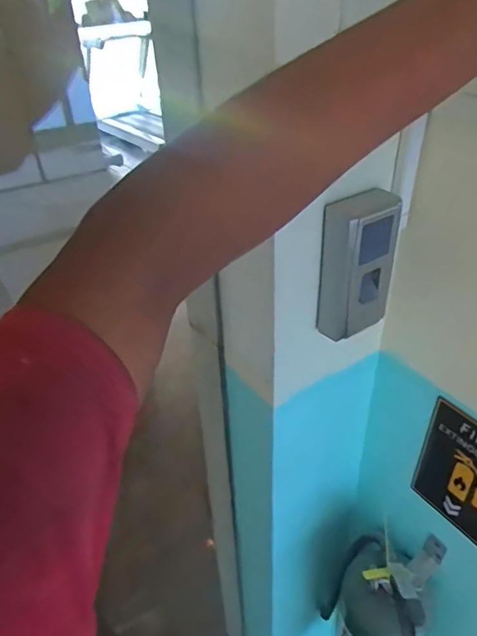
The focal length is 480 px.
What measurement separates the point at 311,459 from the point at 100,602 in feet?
3.864

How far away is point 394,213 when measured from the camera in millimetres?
462

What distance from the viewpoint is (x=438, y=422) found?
0.598m

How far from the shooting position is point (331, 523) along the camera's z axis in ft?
2.892

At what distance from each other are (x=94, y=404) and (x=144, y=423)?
173.5 centimetres

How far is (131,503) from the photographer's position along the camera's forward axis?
183.3 cm

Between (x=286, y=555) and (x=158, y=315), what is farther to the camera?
(x=286, y=555)

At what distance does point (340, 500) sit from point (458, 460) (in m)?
0.297

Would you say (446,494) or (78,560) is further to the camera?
(446,494)

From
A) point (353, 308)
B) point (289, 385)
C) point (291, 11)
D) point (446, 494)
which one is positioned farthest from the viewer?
point (446, 494)

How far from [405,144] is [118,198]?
13.39 inches

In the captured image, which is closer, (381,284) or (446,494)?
(381,284)

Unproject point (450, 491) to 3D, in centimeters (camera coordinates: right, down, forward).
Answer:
(27.7, 22.5, 62.0)

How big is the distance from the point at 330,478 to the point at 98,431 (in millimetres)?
675

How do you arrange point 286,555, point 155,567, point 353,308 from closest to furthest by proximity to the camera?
point 353,308 → point 286,555 → point 155,567

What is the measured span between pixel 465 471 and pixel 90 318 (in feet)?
1.810

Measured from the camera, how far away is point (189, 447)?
183.5 centimetres

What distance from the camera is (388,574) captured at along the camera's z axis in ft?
2.158

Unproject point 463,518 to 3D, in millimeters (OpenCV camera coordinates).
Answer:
(298, 266, 630)

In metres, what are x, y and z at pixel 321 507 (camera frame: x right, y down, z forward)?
(0.146, 0.331, 0.833)

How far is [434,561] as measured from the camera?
0.686 m

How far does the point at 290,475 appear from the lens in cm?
74.4

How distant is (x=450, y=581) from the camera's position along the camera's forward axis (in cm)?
112.6
